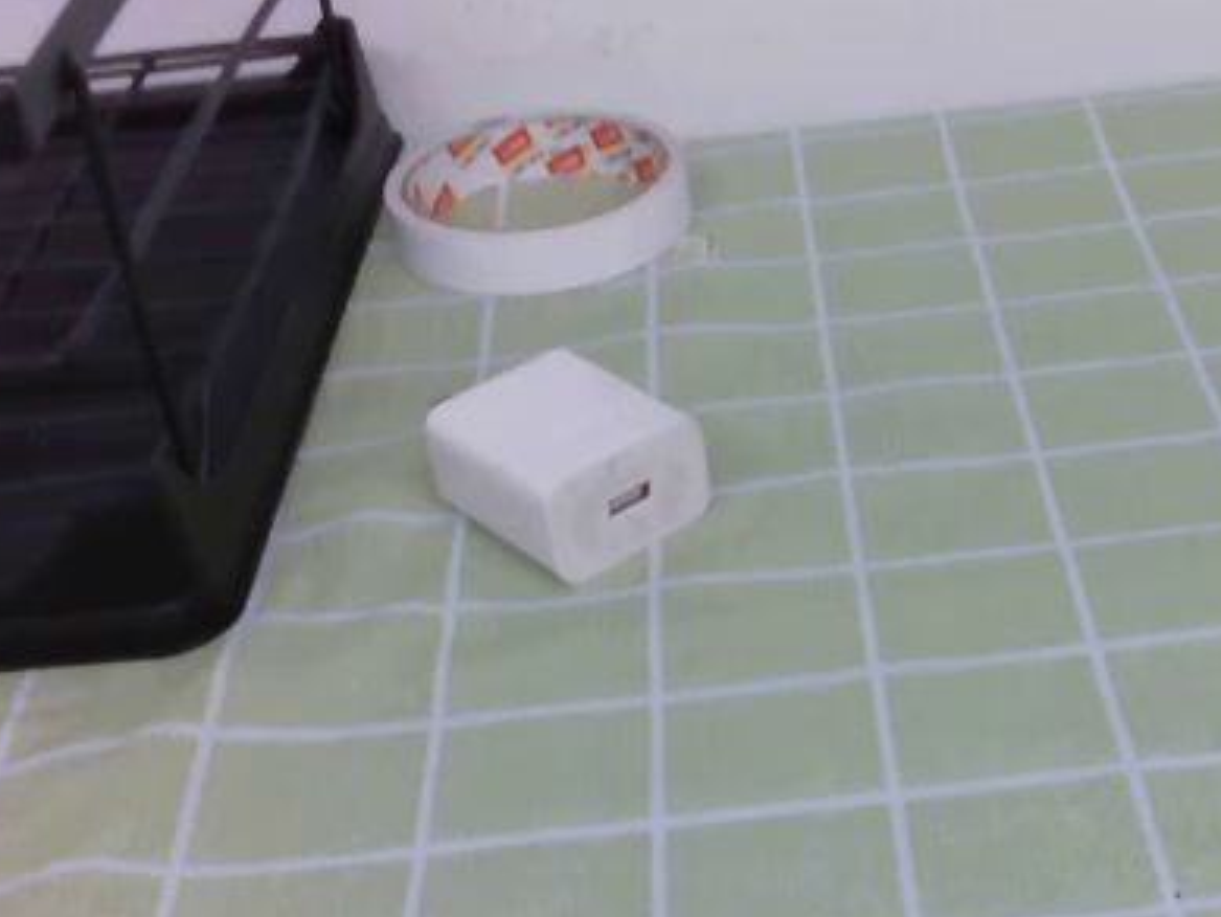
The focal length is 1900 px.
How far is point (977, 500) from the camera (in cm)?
45.4
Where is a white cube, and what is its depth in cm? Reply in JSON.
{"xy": [563, 460], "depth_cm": 42.9}
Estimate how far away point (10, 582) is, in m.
0.421
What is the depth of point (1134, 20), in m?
0.619
